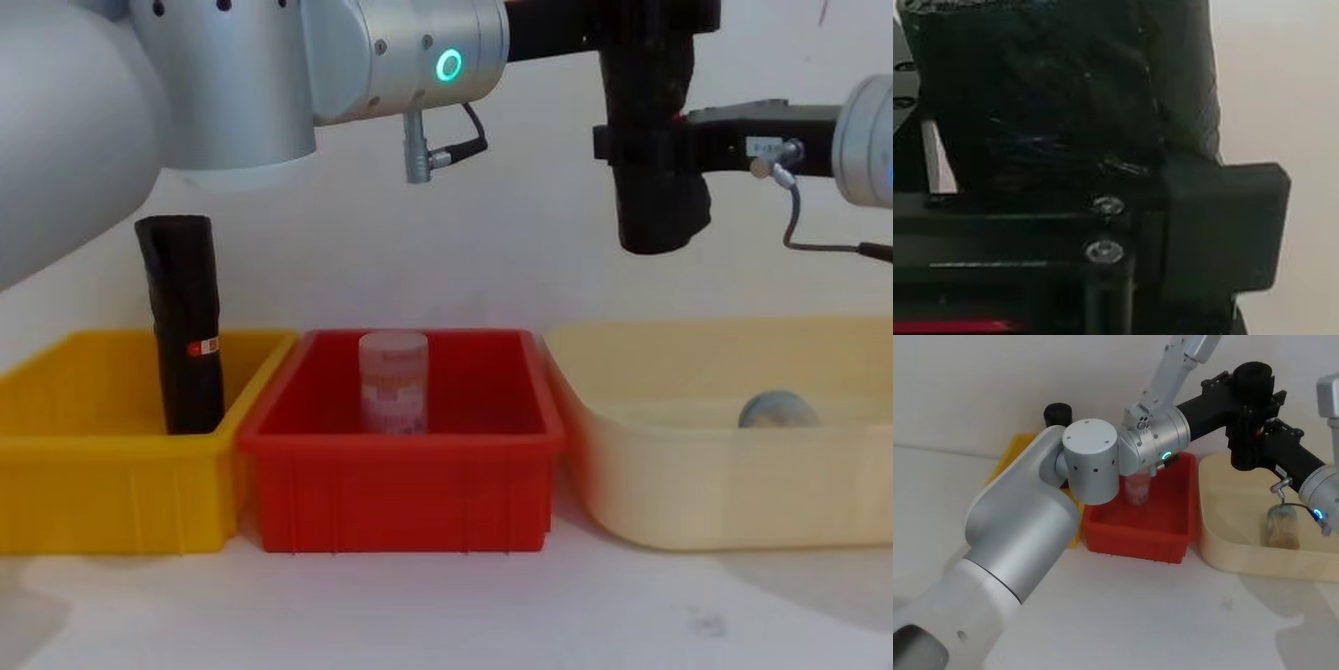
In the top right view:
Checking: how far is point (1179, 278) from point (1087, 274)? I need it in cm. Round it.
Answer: roughly 2 centimetres
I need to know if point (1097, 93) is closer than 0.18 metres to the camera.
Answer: yes
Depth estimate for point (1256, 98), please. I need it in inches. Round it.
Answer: roughly 12 inches
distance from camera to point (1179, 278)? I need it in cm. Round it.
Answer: roughly 11 centimetres
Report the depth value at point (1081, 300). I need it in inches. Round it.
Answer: roughly 4 inches
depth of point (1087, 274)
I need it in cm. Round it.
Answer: roughly 9 centimetres
